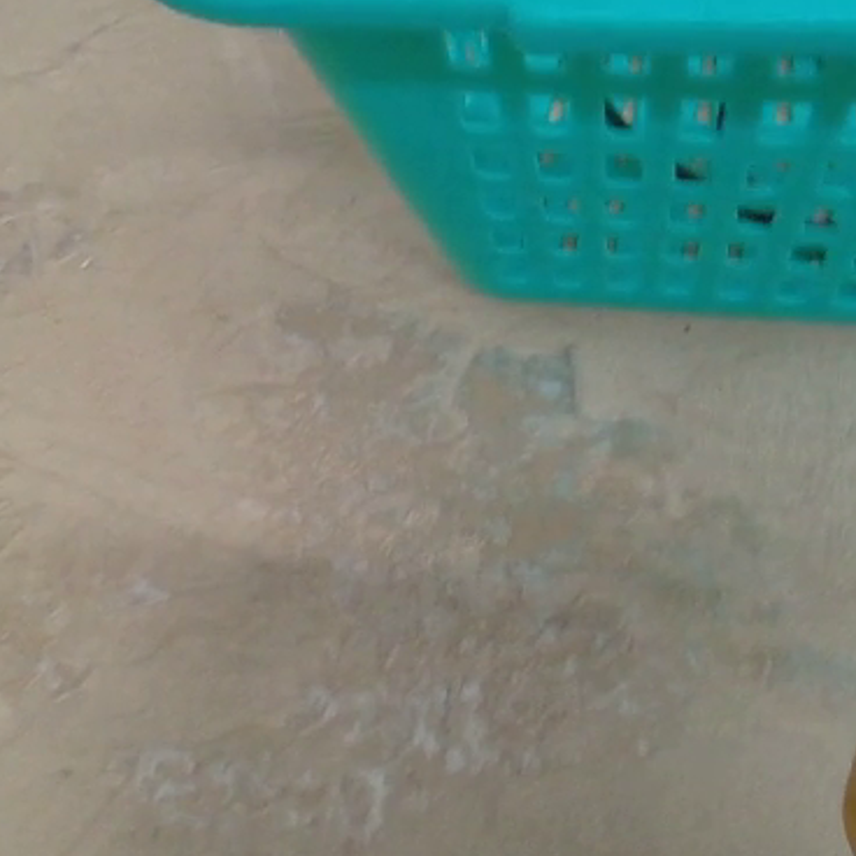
Which way, and how far, should the hand shift sideways to be centered on the teal basket near (766, 145)? No need to be exact. Tell me briefly.

2 inches right, roughly.

After a 1.8 inches push forward along its pointing axis, is the end effector still shy of the teal basket near (766, 145)? Reply YES or NO.

YES

What's the vertical misalignment between the gripper heading and the teal basket near (766, 145), seen in the wrist cam? No need to be exact. Tell me briefly.

Looks like 2 inches up.

